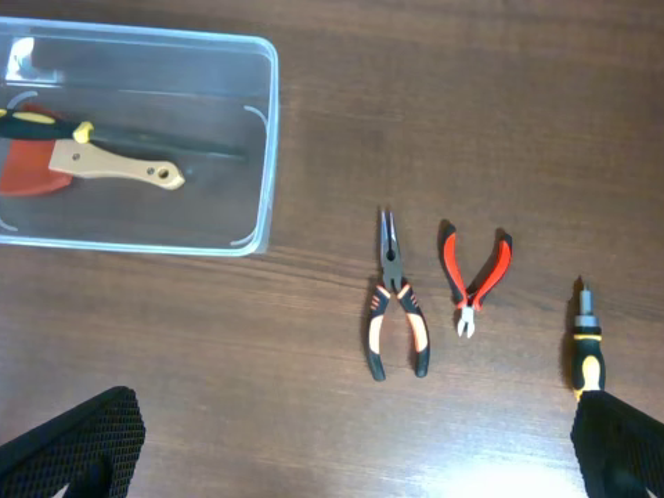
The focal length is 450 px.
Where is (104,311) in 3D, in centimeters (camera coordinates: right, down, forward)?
(-22.4, 6.2, 45.6)

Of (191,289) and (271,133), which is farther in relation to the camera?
(191,289)

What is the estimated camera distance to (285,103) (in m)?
0.479

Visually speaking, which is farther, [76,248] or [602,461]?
[76,248]

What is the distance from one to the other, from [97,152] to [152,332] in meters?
0.186

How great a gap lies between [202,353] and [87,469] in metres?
0.384

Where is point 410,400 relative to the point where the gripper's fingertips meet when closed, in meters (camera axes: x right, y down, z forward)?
(0.072, 0.115, 0.344)

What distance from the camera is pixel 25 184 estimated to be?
1.518 ft

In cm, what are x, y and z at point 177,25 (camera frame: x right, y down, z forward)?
(-16.6, -24.2, 49.2)

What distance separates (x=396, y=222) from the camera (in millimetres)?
461

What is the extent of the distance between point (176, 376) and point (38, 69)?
332mm

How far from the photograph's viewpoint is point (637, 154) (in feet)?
1.524

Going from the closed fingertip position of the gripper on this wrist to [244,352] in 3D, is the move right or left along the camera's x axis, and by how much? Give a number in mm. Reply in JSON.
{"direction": "left", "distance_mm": 91}

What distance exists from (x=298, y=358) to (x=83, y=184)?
28.2 cm

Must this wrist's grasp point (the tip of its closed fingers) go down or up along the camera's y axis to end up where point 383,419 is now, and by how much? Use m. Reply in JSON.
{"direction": "down", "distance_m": 0.133}

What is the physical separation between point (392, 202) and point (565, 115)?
0.703 ft

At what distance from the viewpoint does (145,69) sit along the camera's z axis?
43.7 cm

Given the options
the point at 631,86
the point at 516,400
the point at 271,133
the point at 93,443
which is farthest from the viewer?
the point at 631,86

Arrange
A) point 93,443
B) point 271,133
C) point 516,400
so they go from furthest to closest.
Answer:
point 516,400
point 271,133
point 93,443

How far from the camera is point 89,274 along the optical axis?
461 mm

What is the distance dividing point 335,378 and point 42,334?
292mm

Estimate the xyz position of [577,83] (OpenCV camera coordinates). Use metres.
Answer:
(0.271, -0.182, 0.476)

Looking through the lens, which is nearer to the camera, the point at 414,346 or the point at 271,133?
the point at 271,133

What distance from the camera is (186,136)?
475 millimetres

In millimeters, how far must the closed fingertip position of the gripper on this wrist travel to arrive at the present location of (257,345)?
368

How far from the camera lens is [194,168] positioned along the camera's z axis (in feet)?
1.548

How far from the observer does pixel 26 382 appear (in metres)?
0.449
